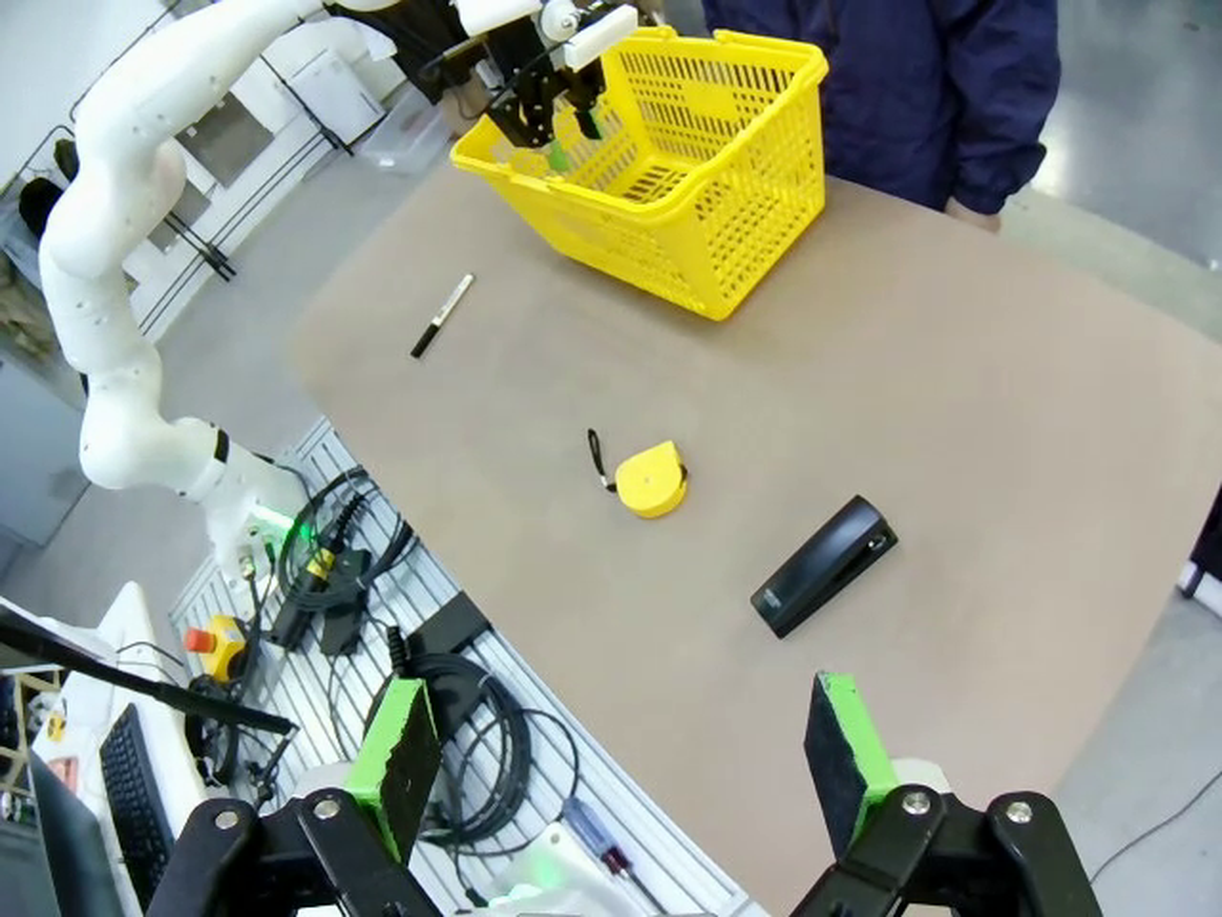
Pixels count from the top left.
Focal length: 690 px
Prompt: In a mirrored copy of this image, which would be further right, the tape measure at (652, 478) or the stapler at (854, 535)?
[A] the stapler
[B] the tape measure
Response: B

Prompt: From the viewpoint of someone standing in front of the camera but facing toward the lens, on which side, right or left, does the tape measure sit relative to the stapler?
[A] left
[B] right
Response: B

